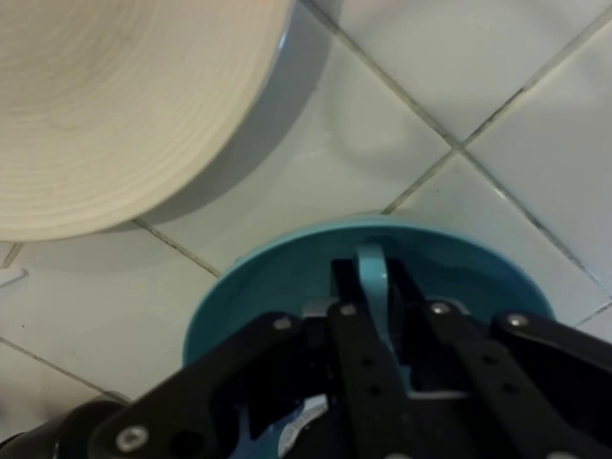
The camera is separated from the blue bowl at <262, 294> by 18.6 centimetres.
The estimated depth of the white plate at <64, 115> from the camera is 16.3 centimetres.
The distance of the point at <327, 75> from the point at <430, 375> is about 10.7 centimetres.
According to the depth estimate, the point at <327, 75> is 16.7 centimetres from the camera.
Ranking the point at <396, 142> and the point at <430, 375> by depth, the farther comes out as the point at <396, 142>.
